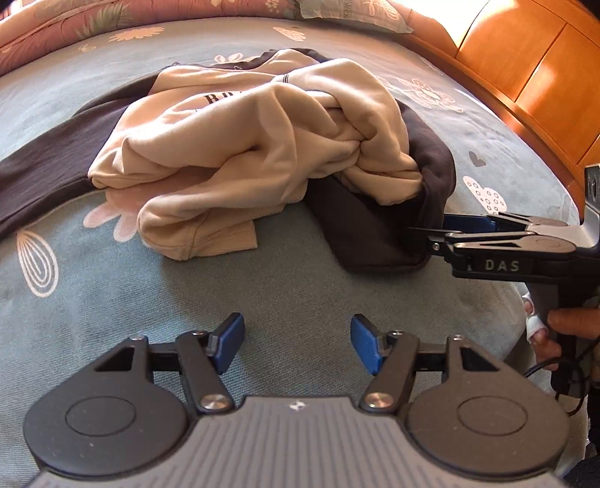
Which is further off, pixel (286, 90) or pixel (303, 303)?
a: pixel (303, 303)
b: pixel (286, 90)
a
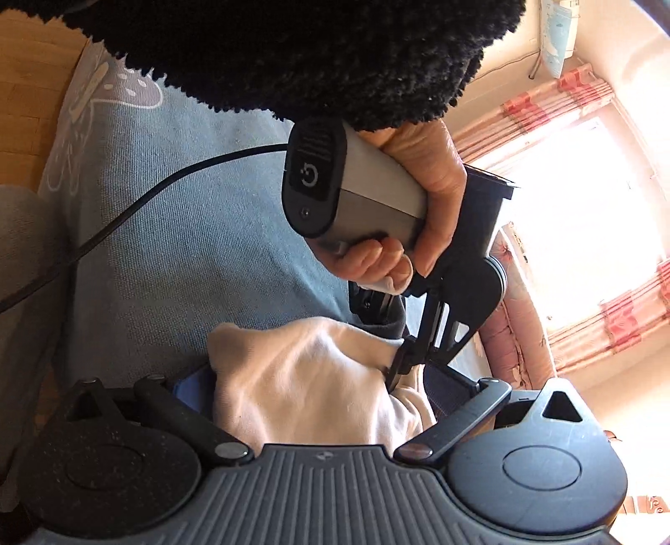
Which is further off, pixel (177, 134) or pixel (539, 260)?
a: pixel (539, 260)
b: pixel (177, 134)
a
